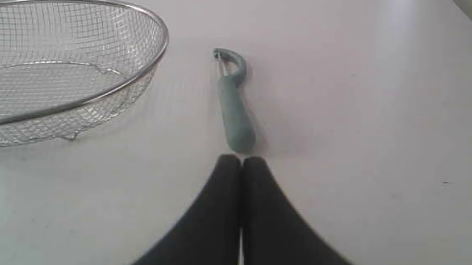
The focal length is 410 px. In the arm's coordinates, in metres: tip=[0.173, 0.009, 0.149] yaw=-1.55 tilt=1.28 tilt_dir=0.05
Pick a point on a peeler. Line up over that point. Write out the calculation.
Peeler: pixel (239, 129)
Spot straight below the gripper: below the picture
Error right in the picture ~ -0.014 m
Error up in the picture ~ 0.170 m
Picture right, in the arm's axes = (cos(yaw), sin(yaw)) = (cos(-1.55), sin(-1.55)) = (0.021, -1.000)
Picture up, in the arm's axes = (-sin(yaw), cos(yaw)) = (1.000, 0.021)
Move = error right * picture right + error up * picture up = -0.014 * (0.021, -1.000) + 0.170 * (1.000, 0.021) = (0.170, 0.018) m
Target = tip + move = (0.173, 0.009) + (0.170, 0.018) = (0.343, 0.027) m
Distance to move = sqrt(0.170**2 + 0.018**2) = 0.171 m
Lined up before the move (within 0.02 m)? 0.171 >= 0.02, so no
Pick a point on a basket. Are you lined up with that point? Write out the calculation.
Basket: pixel (64, 63)
Spot straight below the gripper: below the picture
Error right in the picture ~ -0.221 m
Error up in the picture ~ 0.317 m
Picture right, in the arm's axes = (cos(yaw), sin(yaw)) = (cos(-1.55), sin(-1.55)) = (0.021, -1.000)
Picture up, in the arm's axes = (-sin(yaw), cos(yaw)) = (1.000, 0.021)
Move = error right * picture right + error up * picture up = -0.221 * (0.021, -1.000) + 0.317 * (1.000, 0.021) = (0.312, 0.228) m
Target = tip + move = (0.173, 0.009) + (0.312, 0.228) = (0.485, 0.237) m
Distance to move = sqrt(0.312**2 + 0.228**2) = 0.386 m
Lined up (within 0.02 m)? 0.386 >= 0.02, so no
